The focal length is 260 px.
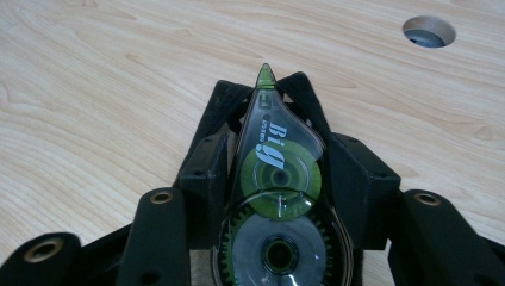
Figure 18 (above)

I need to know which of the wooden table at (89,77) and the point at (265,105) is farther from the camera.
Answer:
the wooden table at (89,77)
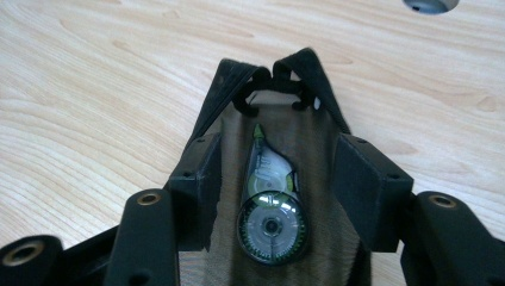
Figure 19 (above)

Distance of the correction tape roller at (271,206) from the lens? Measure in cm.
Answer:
16.7 centimetres
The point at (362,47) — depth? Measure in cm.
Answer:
23.5 centimetres
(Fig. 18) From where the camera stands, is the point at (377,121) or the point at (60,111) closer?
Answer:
the point at (377,121)
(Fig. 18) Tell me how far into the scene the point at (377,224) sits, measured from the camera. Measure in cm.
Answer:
7.3 centimetres
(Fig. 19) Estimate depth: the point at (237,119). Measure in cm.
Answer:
21.9 centimetres
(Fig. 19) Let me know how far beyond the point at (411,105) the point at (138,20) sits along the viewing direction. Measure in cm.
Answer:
8.6 centimetres
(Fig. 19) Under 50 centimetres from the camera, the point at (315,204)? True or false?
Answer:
true
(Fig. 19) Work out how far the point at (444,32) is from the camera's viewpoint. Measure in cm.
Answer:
22.9 centimetres
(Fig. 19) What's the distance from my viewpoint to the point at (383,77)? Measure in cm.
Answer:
21.9 centimetres
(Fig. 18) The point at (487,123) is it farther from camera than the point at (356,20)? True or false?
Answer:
false
